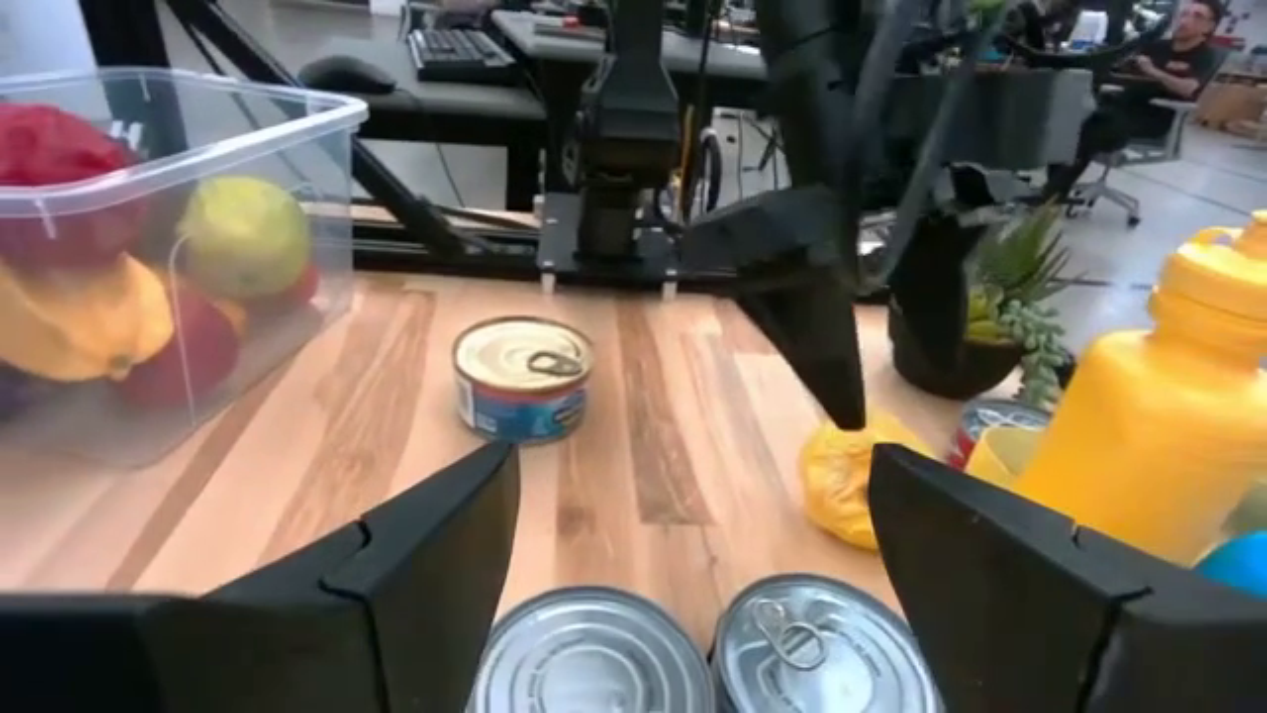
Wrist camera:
How much distance lies between the red fruit at x=183, y=373 and the tin can at x=521, y=355, point to point? Use millimeters. No need to be exact. Don't use digits.
one hundred seventy-nine millimetres
How wide is the tin can at x=521, y=355 from the gripper's point of view? Use millimeters. No need to be exact. Don't use digits.
seventy-five millimetres
